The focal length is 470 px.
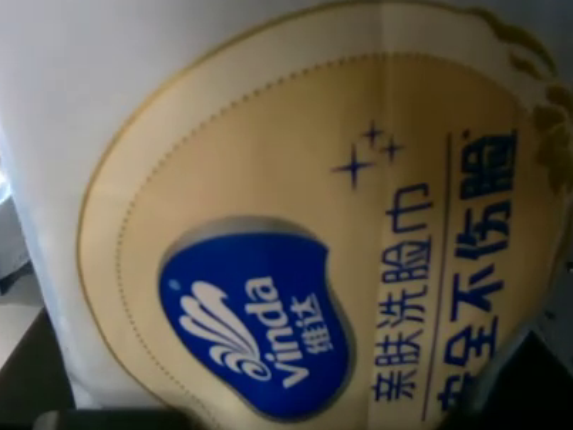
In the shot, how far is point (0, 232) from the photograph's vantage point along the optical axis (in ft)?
0.568

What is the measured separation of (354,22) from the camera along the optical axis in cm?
5.4

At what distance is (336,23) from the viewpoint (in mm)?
53

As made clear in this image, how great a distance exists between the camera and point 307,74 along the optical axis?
52mm

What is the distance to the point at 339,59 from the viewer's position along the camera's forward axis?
2.08 inches

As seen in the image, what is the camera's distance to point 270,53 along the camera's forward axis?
52mm

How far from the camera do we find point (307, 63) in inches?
2.06

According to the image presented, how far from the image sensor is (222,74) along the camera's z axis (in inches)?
2.01

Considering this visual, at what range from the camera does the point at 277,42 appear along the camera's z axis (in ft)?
0.172
